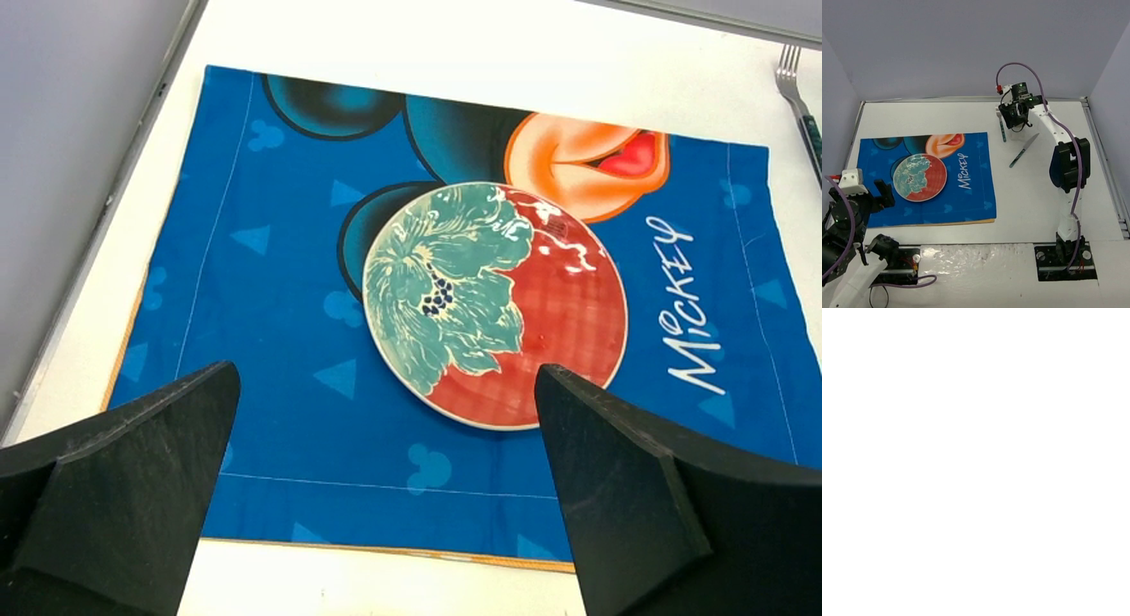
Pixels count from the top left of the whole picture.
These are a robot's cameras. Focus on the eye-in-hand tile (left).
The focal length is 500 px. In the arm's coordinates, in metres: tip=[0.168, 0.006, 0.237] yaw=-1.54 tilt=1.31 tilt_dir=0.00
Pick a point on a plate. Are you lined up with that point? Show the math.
Plate: pixel (494, 304)
Going straight down, the gripper lands at: (361, 472)
Gap right in the image ≈ 0.103 m
Gap up in the image ≈ 0.135 m
Image right, in the arm's axes = (cos(yaw), sin(yaw)) = (cos(-1.54), sin(-1.54)) = (0.031, -1.000)
Image up, in the arm's axes = (-sin(yaw), cos(yaw)) = (1.000, 0.031)
Move = gap right * image right + gap up * image up = 0.103 * (0.031, -1.000) + 0.135 * (1.000, 0.031) = (0.138, -0.099) m
Goal = tip + move = (0.168, 0.006) + (0.138, -0.099) = (0.306, -0.093) m
Distance to move = sqrt(0.138^2 + (-0.099)^2) = 0.170 m
Lined up (within 0.02 m)? 0.170 >= 0.02, so no
